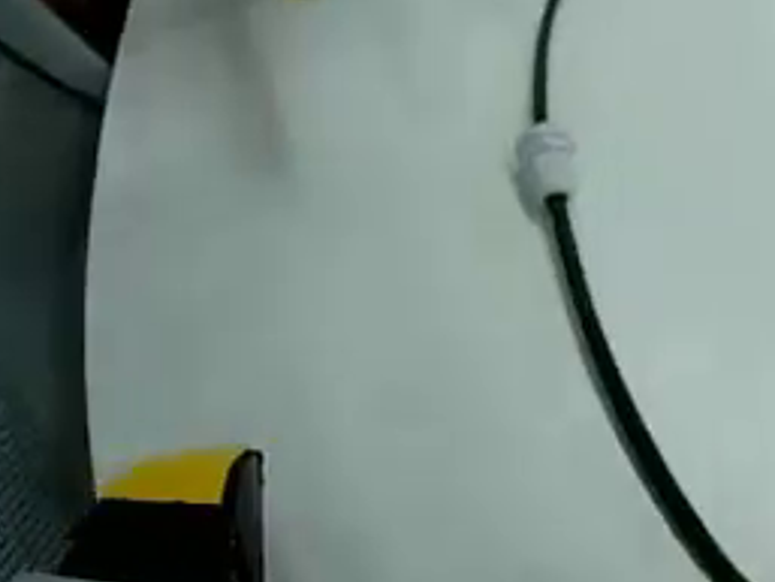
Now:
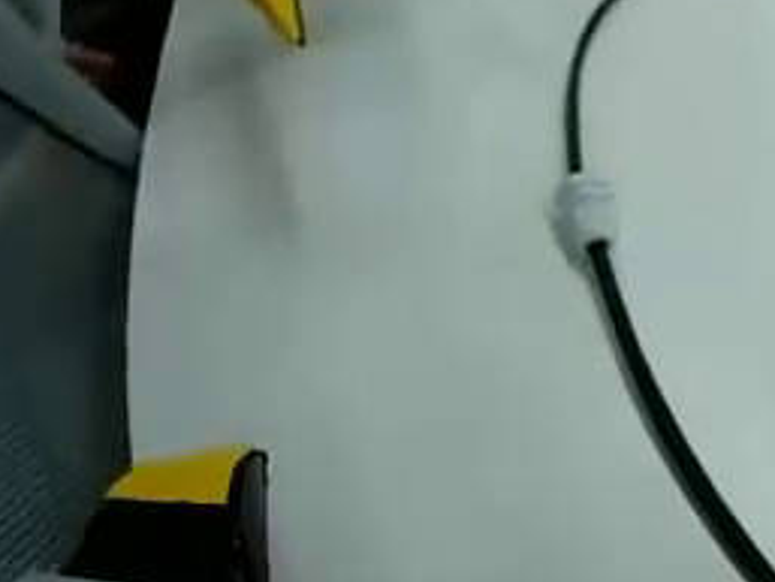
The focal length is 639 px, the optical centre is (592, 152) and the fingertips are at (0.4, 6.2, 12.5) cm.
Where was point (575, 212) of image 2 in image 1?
[535, 163]
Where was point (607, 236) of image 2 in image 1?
[567, 189]
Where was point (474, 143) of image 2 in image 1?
[447, 88]
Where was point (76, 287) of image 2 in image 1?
[40, 225]
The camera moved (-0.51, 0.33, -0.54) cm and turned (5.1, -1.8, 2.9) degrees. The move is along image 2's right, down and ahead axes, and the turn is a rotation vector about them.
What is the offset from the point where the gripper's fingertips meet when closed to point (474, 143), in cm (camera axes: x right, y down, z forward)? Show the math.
Match in image 1: (447, 88)
Lens distortion: too large to triangulate
Depth by eye: about 29.8 cm
Right of the camera = (x - centre x) * depth / focal length = (474 - 592) * 29.8 / 639 = -5.5 cm
Down from the camera = (y - centre y) * depth / focal length = (143 - 152) * 29.8 / 639 = -0.4 cm
From the fingertips = (right, down, depth) - fingertips = (-5.5, -0.4, 29.8) - (0.4, 6.2, 12.5) = (-5.9, -6.6, 17.3) cm
Is that point where the fingertips would close? no
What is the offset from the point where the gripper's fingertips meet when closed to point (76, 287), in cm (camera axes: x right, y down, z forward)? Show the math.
Match in image 1: (40, 225)
Lens distortion: too large to triangulate
Depth by eye: about 21.9 cm
Right of the camera: about -23.9 cm
Down from the camera: about 6.3 cm
From the fingertips = (right, down, depth) - fingertips = (-23.9, 6.3, 21.9) - (0.4, 6.2, 12.5) = (-24.3, 0.1, 9.4) cm
Is that point where the fingertips would close? no
